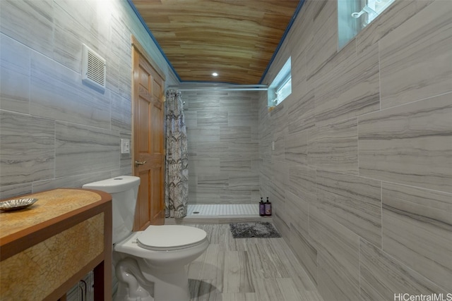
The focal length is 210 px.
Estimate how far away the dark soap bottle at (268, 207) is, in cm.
297.7
